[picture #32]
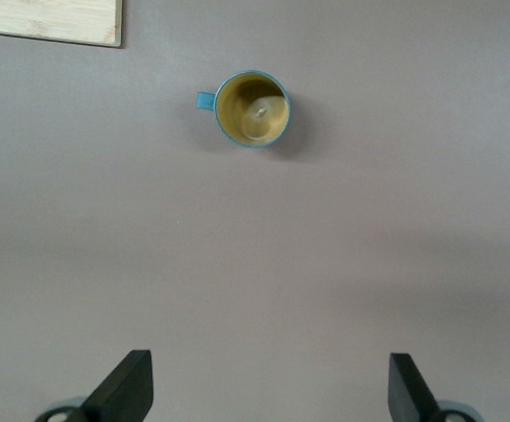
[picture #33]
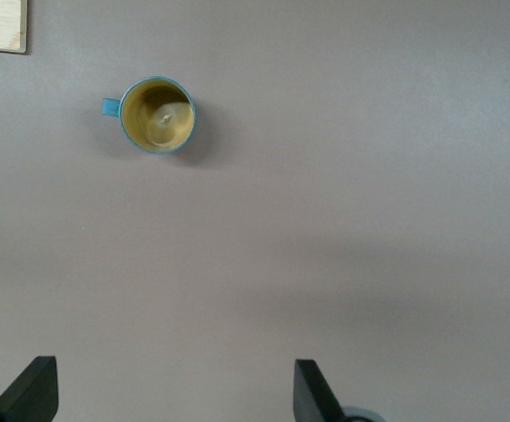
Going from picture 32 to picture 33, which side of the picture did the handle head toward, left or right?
left
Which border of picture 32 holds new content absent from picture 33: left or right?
left
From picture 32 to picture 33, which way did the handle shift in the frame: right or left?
left
